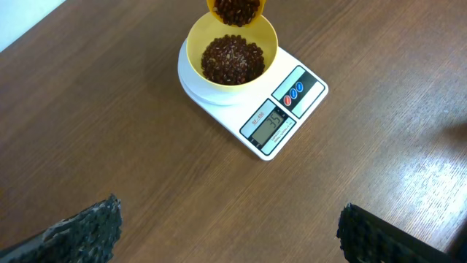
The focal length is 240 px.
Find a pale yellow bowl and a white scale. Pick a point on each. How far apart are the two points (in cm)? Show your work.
Pale yellow bowl: at (208, 29), depth ~ 33.6 cm
White scale: at (263, 112), depth ~ 34.8 cm
Difference in the image plane ~ 14.2 cm
Depth difference = 34.8 - 33.6 = 1.2 cm
Distance = sqrt(difference in the image plane**2 + depth difference**2) = sqrt(14.2**2 + 1.2**2) = 14.3 cm
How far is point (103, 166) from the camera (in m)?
0.36
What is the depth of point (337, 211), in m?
0.33
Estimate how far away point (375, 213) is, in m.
0.33
